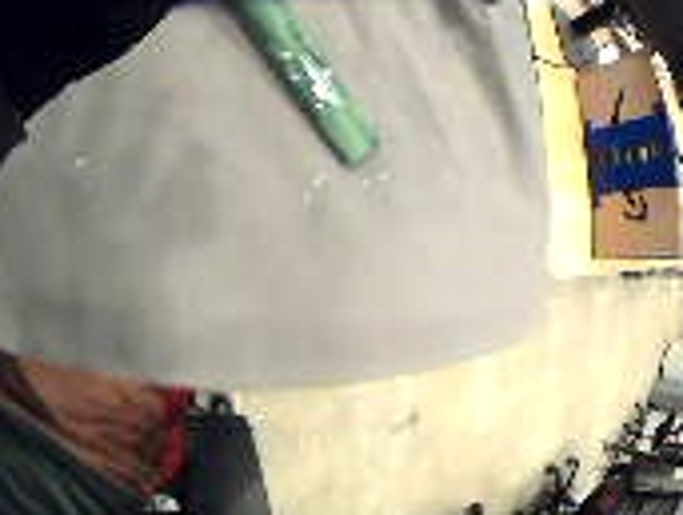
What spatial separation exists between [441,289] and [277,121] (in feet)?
0.63

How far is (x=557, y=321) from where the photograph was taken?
1309 millimetres

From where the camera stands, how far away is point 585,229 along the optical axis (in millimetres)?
442

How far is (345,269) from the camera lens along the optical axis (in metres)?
0.23

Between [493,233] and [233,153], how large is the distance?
249mm

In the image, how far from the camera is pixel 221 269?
192 mm

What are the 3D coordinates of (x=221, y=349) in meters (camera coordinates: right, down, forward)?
(-0.078, 0.061, 0.196)

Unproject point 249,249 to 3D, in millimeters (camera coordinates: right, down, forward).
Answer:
(-59, -4, 198)

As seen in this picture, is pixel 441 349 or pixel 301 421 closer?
pixel 441 349

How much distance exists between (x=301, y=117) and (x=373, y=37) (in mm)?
104

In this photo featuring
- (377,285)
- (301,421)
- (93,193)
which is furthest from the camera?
(301,421)

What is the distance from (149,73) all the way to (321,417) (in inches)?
37.86

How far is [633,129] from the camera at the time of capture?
1.169 ft

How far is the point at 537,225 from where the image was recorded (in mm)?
321

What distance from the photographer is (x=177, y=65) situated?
164mm

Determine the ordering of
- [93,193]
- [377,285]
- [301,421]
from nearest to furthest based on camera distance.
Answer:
[93,193] → [377,285] → [301,421]

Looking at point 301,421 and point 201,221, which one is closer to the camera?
point 201,221

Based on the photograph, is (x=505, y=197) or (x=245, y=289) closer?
(x=245, y=289)

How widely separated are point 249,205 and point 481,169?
220 mm

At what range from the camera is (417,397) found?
1.03 metres

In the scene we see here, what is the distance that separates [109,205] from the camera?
160 mm

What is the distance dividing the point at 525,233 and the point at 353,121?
0.23m

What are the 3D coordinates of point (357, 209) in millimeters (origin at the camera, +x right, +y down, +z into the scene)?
(12, -35, 226)
